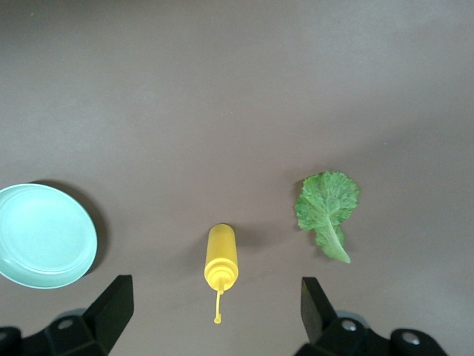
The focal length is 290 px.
With the gripper at the image centre, which of its sides is more likely to bump the green lettuce leaf, right or left?
A. right B. left
A

Sliding the green lettuce leaf straight sideways out of the frame, which way is the shorter trip, right or left?
A. left B. right
B

